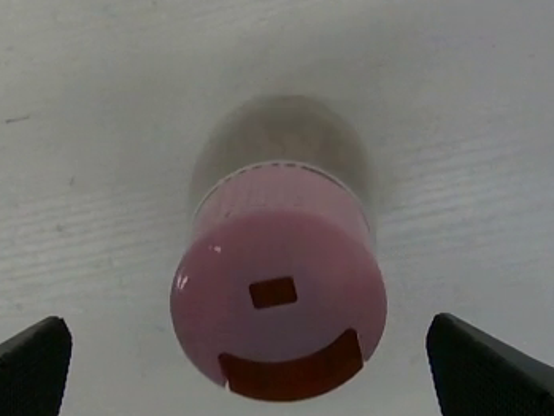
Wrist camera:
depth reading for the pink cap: 5.2 inches
